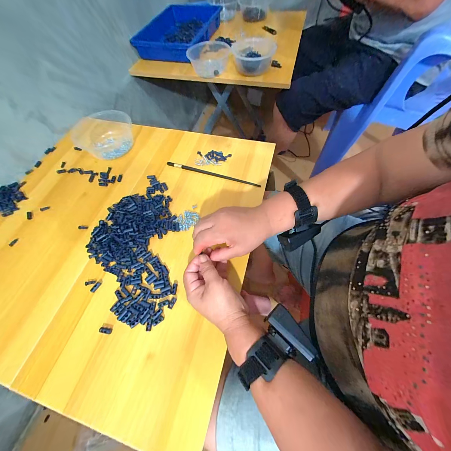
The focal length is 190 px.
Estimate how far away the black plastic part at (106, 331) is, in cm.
30.5
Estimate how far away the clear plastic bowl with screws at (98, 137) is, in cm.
48.6
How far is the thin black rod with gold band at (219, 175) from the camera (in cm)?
44.5
